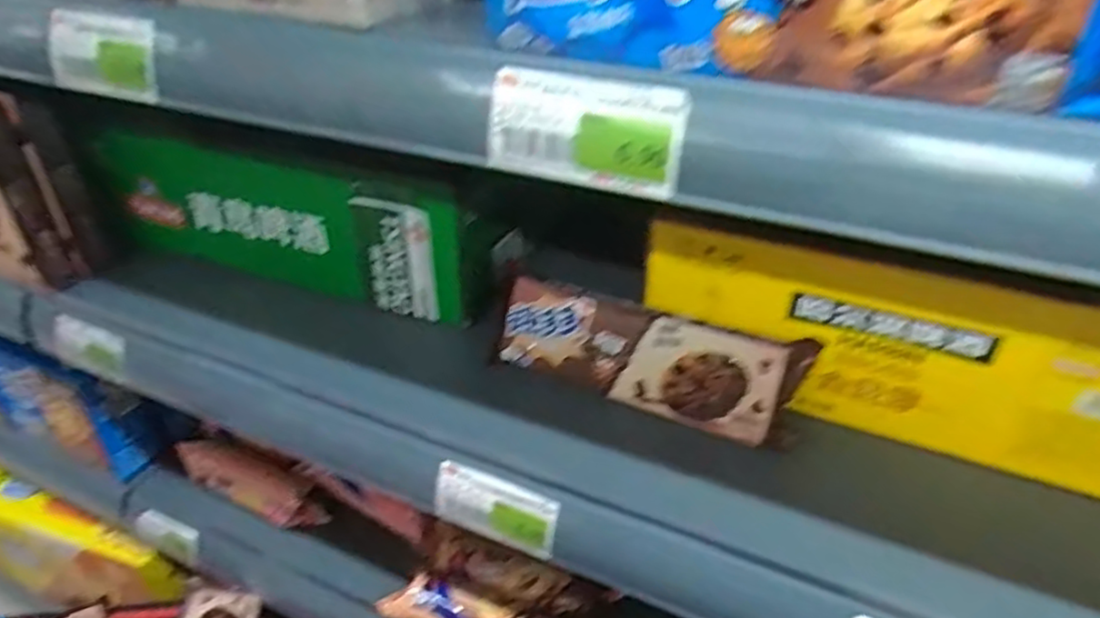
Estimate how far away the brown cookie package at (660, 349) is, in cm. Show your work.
Opposite edges: (503, 318), (799, 386)
Physical size ≈ 20.5 cm
Size in pixels = √((799 − 503)² + (386 − 318)²) = 304 px
Focal length ≈ 710 px
Distance = focal length × physical size / size in pixels = 710 × 20.5 / 304 = 47.9 cm
